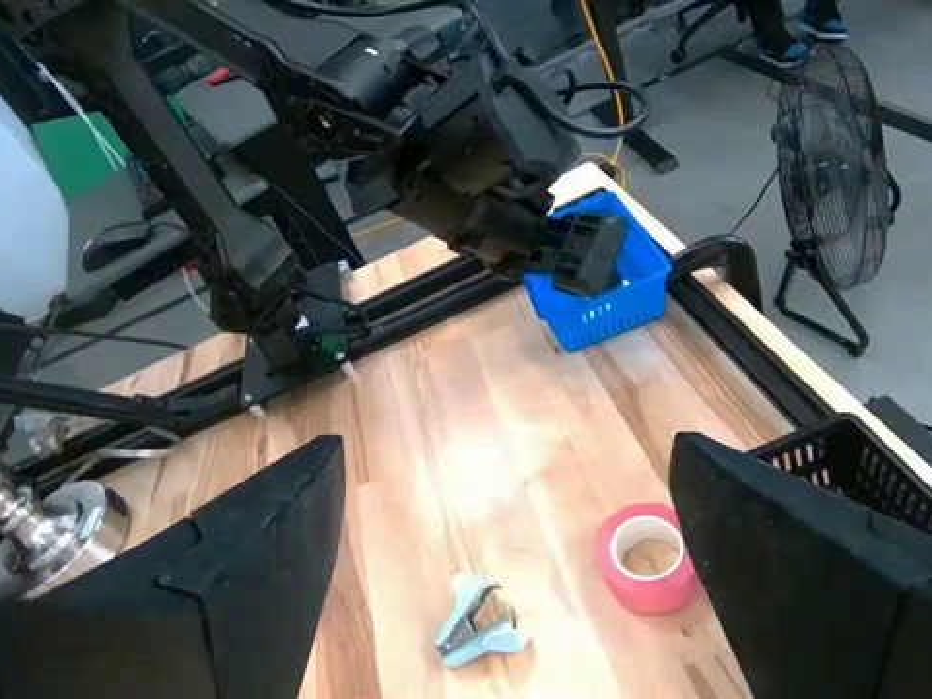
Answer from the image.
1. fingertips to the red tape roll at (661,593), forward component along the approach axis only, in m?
About 0.192 m.
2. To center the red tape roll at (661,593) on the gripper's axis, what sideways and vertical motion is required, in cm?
Aligning the claw with the red tape roll at (661,593) in the gripper's own frame takes 10.8 cm to the right and 20.3 cm down.
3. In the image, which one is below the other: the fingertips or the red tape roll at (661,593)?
In the image, the red tape roll at (661,593) is below the fingertips.
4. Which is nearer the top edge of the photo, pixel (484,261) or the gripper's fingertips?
Pixel (484,261) is nearer the top of the photo than the gripper's fingertips.
